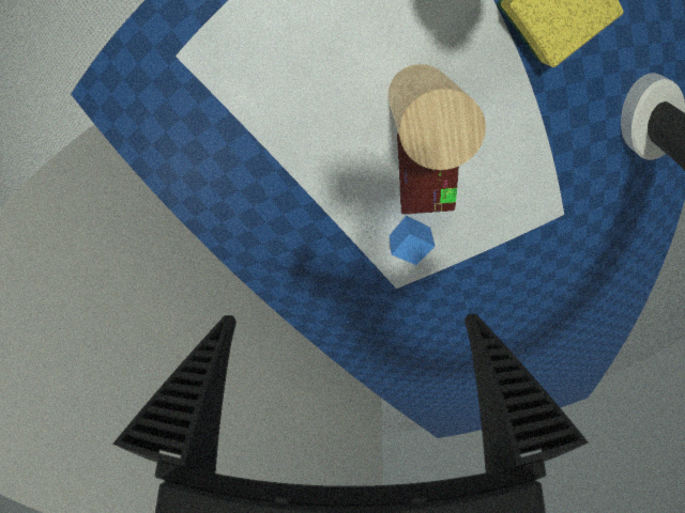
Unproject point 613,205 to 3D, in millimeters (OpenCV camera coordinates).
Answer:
(317, -59, 266)

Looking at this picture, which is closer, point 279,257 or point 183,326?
point 279,257

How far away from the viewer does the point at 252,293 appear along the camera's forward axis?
75.7cm

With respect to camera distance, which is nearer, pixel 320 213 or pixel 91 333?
pixel 320 213

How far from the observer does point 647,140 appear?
18.5 cm

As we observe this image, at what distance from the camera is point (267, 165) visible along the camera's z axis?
264mm

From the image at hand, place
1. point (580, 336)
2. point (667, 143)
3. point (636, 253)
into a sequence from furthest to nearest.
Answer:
1. point (580, 336)
2. point (636, 253)
3. point (667, 143)

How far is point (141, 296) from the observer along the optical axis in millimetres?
466

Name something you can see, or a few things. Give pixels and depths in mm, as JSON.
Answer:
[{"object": "sponge", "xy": [559, 24], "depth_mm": 136}, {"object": "cylinder", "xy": [435, 118], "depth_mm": 156}, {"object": "cube", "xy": [411, 241], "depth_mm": 281}, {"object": "card", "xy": [425, 186], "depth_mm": 272}]

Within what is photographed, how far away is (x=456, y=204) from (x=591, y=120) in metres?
0.162

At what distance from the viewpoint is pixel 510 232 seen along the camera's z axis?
306 mm

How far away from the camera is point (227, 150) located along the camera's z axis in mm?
252

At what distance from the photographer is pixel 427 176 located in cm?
26.5

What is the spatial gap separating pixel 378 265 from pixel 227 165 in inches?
7.59

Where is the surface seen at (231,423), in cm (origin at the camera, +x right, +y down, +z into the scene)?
(-22.5, 34.0, 54.6)

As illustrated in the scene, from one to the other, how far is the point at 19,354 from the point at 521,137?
0.621 meters

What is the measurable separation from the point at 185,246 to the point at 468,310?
1.792 ft

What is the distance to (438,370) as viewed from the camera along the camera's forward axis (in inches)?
21.81
